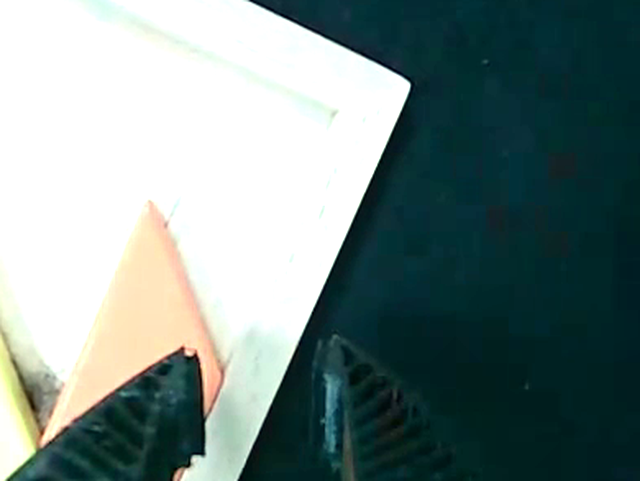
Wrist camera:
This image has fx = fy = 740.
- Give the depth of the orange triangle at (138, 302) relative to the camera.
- Roughly 13.7 cm from the viewpoint.
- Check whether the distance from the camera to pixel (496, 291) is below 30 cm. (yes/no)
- yes
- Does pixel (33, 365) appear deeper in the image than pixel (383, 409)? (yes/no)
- yes
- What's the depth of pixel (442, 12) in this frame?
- About 14.8 cm from the camera.
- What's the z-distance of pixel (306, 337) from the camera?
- It's roughly 14.6 cm from the lens.
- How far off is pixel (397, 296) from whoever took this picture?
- Maybe 14.9 cm.
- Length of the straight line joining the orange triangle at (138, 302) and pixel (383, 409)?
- Around 5.1 cm, point to point.
